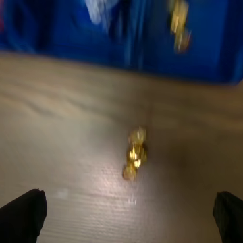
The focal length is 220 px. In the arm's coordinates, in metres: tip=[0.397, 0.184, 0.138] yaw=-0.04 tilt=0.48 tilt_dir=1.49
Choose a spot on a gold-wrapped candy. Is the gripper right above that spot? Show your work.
Gold-wrapped candy: at (136, 154)
Where the gripper would land: (130, 148)
Gap right in the picture ≈ 0.006 m
Gap up in the picture ≈ -0.007 m
Picture right, in the arm's axes = (cos(yaw), sin(yaw)) = (cos(-0.04), sin(-0.04)) = (0.999, -0.040)
Picture up, in the arm's axes = (-sin(yaw), cos(yaw)) = (0.040, 0.999)
Move = gap right * picture right + gap up * picture up = 0.006 * (0.999, -0.040) + (-0.007) * (0.040, 0.999) = (0.006, -0.007) m
Target = tip + move = (0.397, 0.184) + (0.006, -0.007) = (0.403, 0.177) m
Length of the move = sqrt(0.006^2 + (-0.007)^2) = 0.009 m
Lined up (within 0.02 m)? 0.009 < 0.02, so yes
